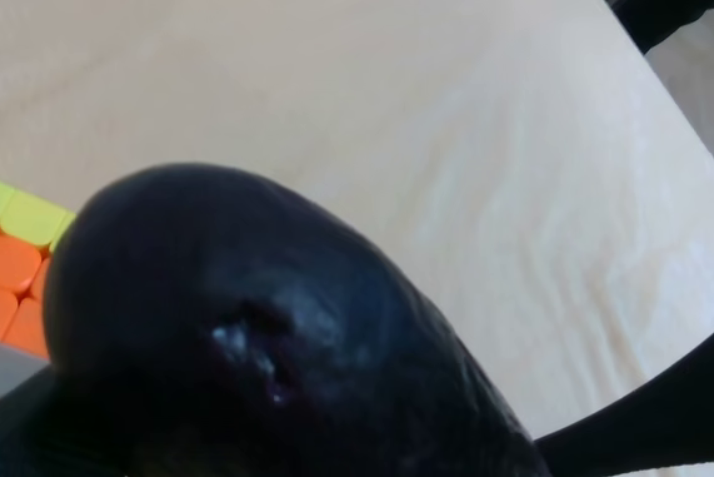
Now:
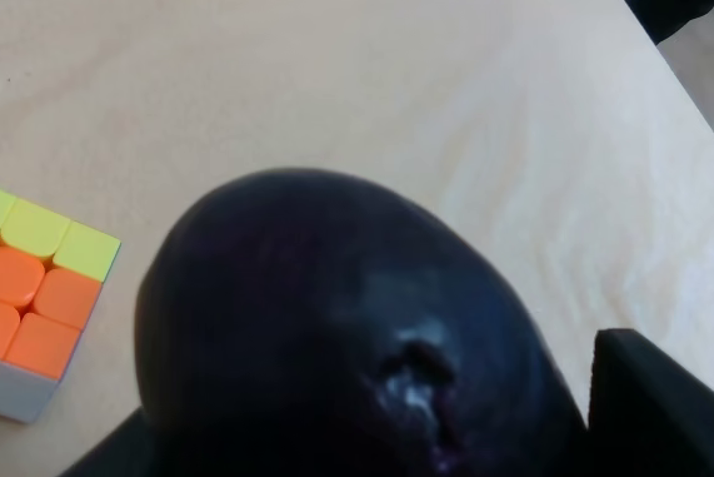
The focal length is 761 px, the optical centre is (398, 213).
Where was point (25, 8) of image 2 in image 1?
[22, 14]
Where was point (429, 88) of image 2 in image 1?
[414, 90]
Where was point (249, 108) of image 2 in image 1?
[239, 109]
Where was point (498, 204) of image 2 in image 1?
[482, 202]
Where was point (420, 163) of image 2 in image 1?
[406, 162]
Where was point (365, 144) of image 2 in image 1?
[352, 144]
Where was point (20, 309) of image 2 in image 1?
[18, 295]
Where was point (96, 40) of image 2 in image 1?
[91, 45]
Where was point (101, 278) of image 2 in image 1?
hidden
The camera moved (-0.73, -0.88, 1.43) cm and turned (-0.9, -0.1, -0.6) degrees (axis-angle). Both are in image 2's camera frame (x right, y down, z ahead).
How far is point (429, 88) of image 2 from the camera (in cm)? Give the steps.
Match in image 1: (414, 90)
Lens distortion: small
Corrected for the turn = (414, 90) rotated by (0.9, 0.1, 0.6) degrees = (417, 78)
Parallax in x = 417 − 429 = -12 px
Pixels from centre = 417 − 398 = 19 px
Depth = (focal length × move right − pixels from centre × move ahead) ÷ parallax = (761 × (-0.73) − 19 × 1.43) ÷ (-12) = (-555.53 − 27.17) ÷ (-12) = -582.7 ÷ (-12) = 48.6 cm
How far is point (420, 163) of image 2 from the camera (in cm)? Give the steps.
Match in image 1: (406, 162)
Lens distortion: small
Corrected for the turn = (406, 162) rotated by (0.9, 0.1, 0.6) degrees = (408, 150)
Parallax in y = 150 − 163 = -13 px
Pixels from centre = 150 − 213 = -63 px
Depth = (focal length × move down − pixels from centre × move ahead) ÷ parallax = (761 × (-0.88) − (-63) × 1.43) ÷ (-13) = (-669.68 − (-90.09)) ÷ (-13) = -579.59 ÷ (-13) = 44.6 cm
